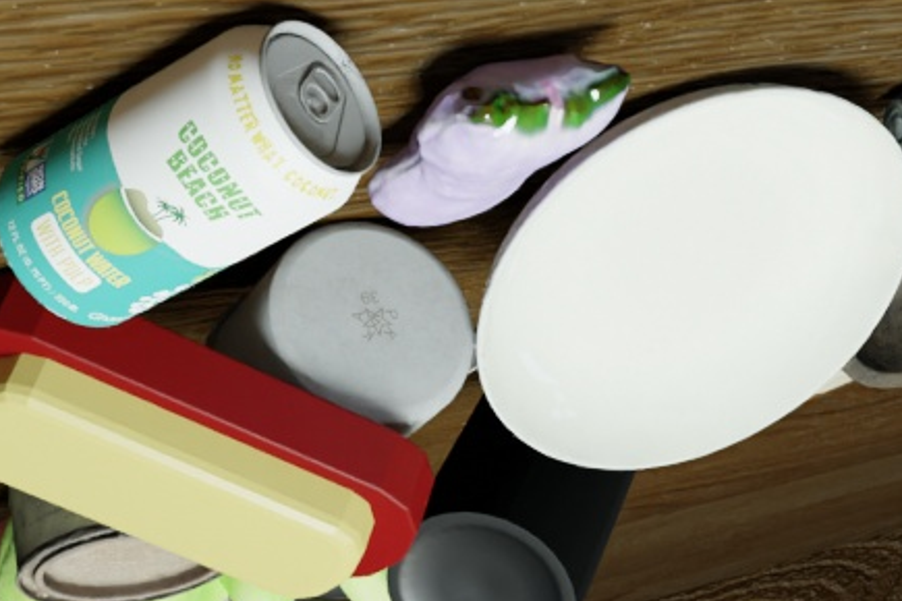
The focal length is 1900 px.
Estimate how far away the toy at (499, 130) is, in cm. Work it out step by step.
Edge pixels: (391, 220), (615, 65)
True span ≈ 8.6 cm
Apparent span = √((615 − 391)² + (220 − 65)²) = 272 px
Distance from the camera = focal length × true span ÷ apparent span = 1900 × 8.6 ÷ 272 = 60.1 cm
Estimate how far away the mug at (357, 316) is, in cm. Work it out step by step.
Edge pixels: (262, 276), (472, 371)
True span ≈ 8.6 cm
Apparent span = √((472 − 262)² + (371 − 276)²) = 230 px
Distance from the camera = focal length × true span ÷ apparent span = 1900 × 8.6 ÷ 230 = 71.0 cm
